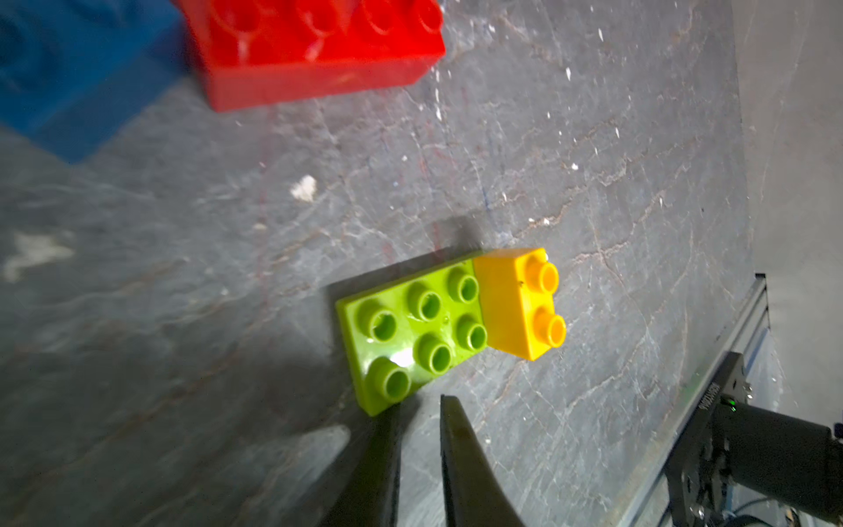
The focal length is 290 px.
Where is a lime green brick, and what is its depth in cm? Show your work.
Position in the image: (414, 328)
Edges: (348, 360), (481, 314)
Span in pixels = sqrt((481 - 348)**2 + (360 - 314)**2) = 141 px
Actual span ~ 4.6 cm
Distance = focal length * actual span / span in pixels = 290 * 4.6 / 141 = 9.5 cm
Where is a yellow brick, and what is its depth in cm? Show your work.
Position in the image: (516, 275)
Edges: (481, 310), (552, 298)
Span in pixels = sqrt((552 - 481)**2 + (310 - 298)**2) = 72 px
Actual span ~ 2.3 cm
Distance = focal length * actual span / span in pixels = 290 * 2.3 / 72 = 9.3 cm
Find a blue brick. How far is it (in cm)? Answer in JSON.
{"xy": [92, 57], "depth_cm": 4.8}
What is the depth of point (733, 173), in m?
0.356
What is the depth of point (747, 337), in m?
0.355
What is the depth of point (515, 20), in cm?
13.6
